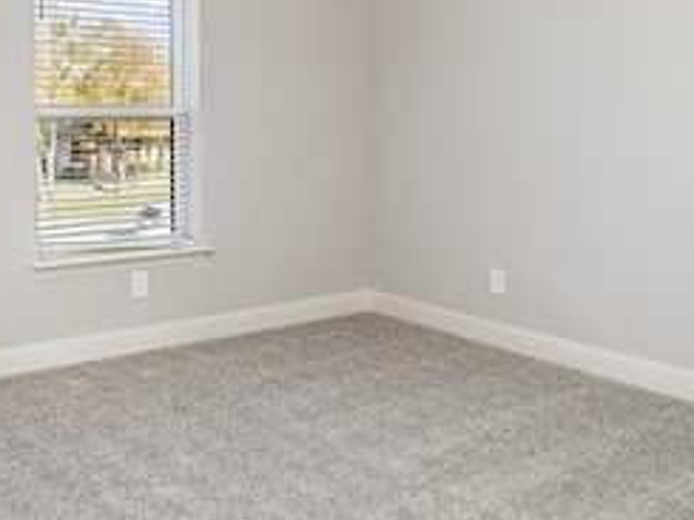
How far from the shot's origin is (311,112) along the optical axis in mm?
5056

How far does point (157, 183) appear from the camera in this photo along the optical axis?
468 centimetres

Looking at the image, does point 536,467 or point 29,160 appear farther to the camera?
point 29,160

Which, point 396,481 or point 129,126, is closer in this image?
point 396,481

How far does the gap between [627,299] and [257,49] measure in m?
2.36

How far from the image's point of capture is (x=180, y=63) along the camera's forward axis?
463 cm

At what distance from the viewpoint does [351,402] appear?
3.81 m

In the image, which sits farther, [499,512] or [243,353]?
[243,353]

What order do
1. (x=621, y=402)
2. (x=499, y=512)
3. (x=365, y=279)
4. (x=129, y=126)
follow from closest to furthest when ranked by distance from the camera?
(x=499, y=512) → (x=621, y=402) → (x=129, y=126) → (x=365, y=279)

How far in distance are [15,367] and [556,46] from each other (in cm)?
301

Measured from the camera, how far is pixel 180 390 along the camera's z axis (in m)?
3.97

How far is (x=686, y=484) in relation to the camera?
2996 mm

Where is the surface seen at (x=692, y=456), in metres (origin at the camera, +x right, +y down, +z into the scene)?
(1.22, 0.67, 3.23)

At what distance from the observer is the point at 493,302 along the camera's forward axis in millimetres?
4704

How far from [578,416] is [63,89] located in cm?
283

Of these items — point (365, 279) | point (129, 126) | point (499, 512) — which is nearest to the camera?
point (499, 512)

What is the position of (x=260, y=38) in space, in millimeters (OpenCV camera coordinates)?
(-495, -1267, 4769)

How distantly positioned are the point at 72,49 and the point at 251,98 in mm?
1028

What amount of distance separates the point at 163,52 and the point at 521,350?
8.05ft

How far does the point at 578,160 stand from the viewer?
13.6ft

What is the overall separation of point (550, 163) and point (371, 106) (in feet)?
4.63

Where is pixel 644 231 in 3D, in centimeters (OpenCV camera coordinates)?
(132, -15, 392)

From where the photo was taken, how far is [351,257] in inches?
212
